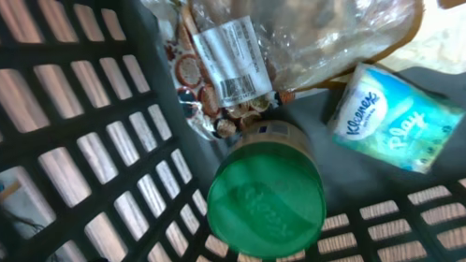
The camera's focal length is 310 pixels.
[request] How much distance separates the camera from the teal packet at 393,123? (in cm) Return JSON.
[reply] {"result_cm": 19.6}
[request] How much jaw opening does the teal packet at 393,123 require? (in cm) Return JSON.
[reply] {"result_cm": 5.0}
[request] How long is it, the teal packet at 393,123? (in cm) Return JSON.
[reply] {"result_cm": 7.4}
